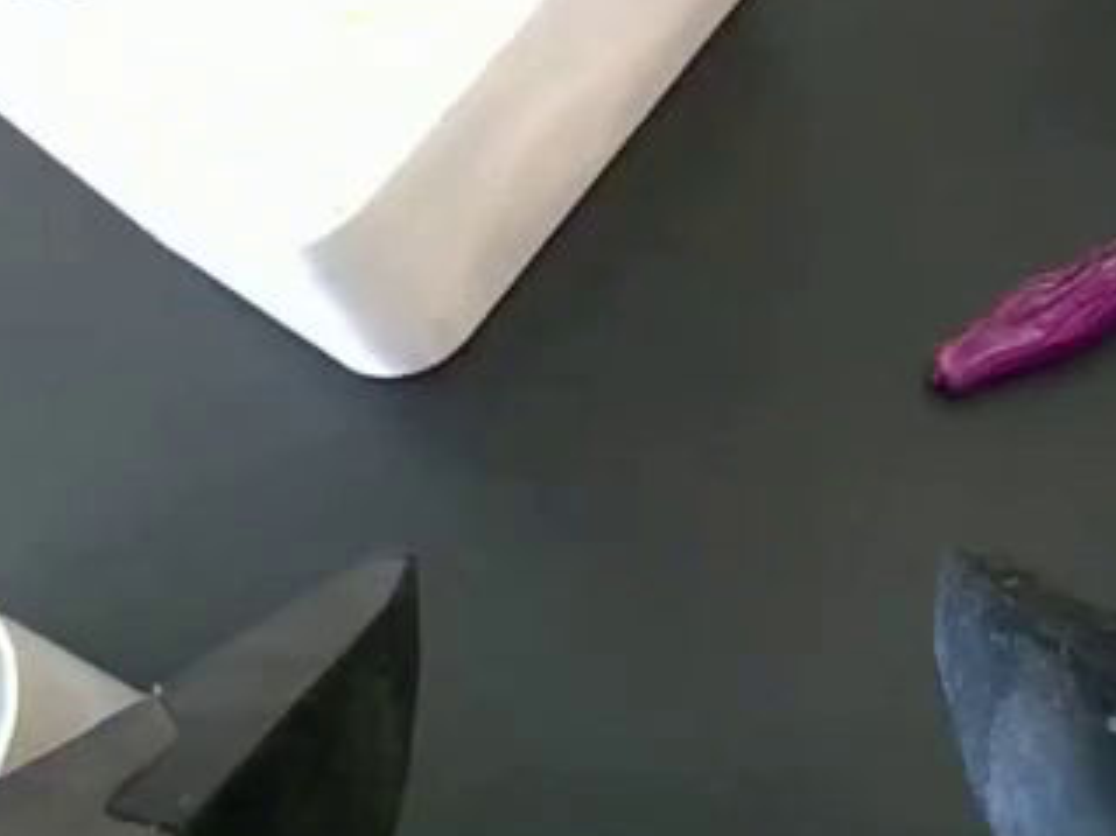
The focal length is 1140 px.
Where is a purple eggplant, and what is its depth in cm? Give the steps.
Location: (1079, 302)
Edges: (1032, 282), (1070, 357)
Size in pixels = sqrt((1070 - 1032)^2 + (357 - 282)^2) = 84 px
Real size: about 2.0 cm
Distance = focal length * real size / size in pixels = 1140 * 2.0 / 84 = 27.1 cm
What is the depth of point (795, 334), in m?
0.29
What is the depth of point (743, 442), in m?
0.28
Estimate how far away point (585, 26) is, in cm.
27.0
